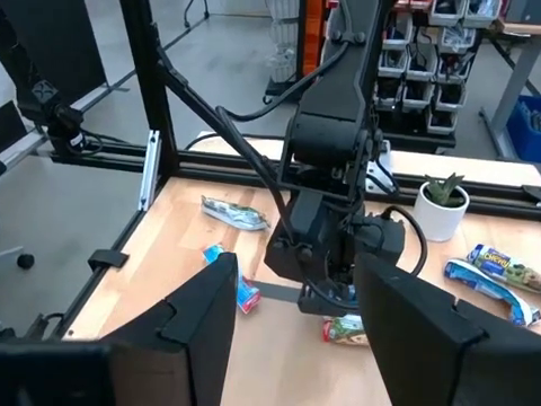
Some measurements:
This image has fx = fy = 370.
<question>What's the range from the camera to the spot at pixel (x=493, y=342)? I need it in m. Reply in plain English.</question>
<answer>The camera is 0.06 m from the spot at pixel (x=493, y=342).</answer>
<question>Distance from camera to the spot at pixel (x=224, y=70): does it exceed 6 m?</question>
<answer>No</answer>
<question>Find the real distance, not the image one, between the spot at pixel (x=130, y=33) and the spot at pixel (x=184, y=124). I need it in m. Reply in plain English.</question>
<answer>That's roughly 2.02 m.</answer>
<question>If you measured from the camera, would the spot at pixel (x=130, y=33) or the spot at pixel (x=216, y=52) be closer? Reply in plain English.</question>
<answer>The spot at pixel (x=130, y=33).</answer>
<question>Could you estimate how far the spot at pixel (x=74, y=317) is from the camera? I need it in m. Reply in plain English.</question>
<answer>Estimated at 0.50 m.</answer>
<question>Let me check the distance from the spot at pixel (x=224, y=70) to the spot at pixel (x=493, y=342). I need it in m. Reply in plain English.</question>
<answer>About 3.40 m.</answer>
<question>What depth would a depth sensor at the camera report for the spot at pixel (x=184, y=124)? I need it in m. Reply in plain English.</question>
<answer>The depth is 2.53 m.</answer>
